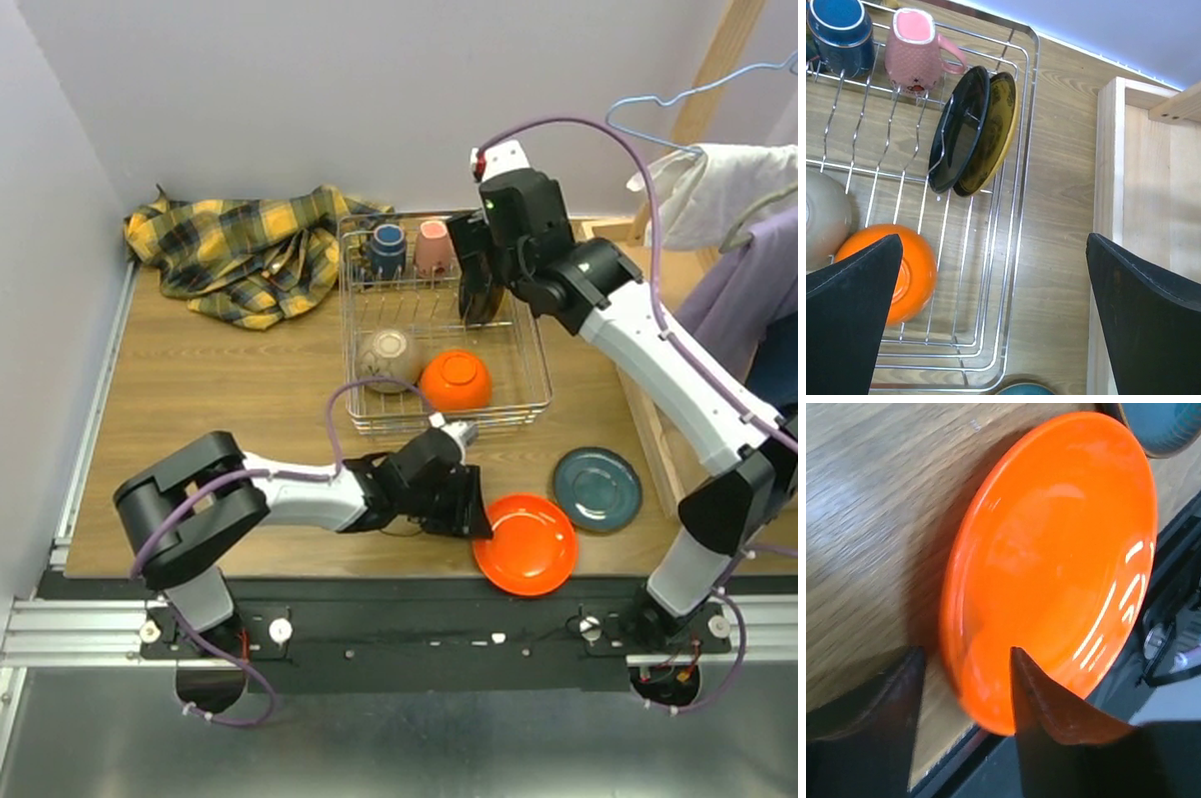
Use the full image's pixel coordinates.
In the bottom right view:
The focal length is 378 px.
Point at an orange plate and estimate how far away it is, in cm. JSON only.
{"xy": [1057, 557], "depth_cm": 18.5}
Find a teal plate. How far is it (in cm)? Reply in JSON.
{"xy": [1162, 408], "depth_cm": 20.1}
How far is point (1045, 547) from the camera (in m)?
0.177
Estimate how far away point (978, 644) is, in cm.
16.3
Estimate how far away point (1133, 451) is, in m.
0.173
